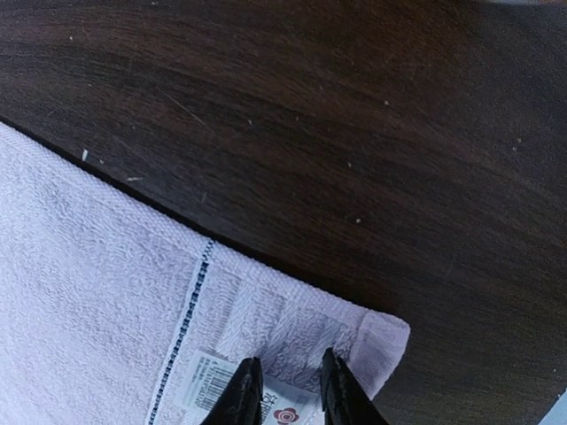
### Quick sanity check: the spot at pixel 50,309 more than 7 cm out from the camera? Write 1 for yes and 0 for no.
1

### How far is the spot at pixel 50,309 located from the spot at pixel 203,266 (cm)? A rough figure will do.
That's roughly 8 cm.

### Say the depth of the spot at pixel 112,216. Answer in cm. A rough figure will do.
The spot at pixel 112,216 sits about 9 cm away.

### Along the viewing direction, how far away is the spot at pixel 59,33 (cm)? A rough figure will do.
8 cm or so.

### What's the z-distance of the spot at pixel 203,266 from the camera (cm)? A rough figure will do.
The spot at pixel 203,266 sits about 9 cm away.

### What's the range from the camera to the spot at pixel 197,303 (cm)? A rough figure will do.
9 cm, roughly.

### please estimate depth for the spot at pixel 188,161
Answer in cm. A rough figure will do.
9 cm from the camera.

